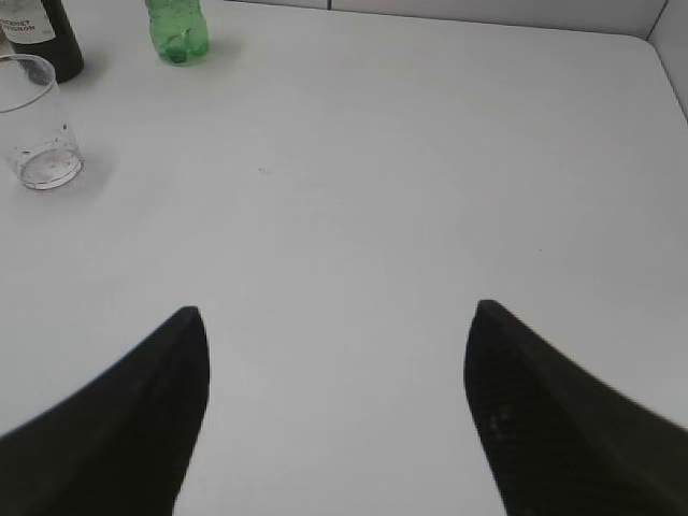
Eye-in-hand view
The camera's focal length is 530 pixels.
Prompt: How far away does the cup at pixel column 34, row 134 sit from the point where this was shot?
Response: 0.398 m

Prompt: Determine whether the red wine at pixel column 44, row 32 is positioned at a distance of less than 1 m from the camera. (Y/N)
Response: Y

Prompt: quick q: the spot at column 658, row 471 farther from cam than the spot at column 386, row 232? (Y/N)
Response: N

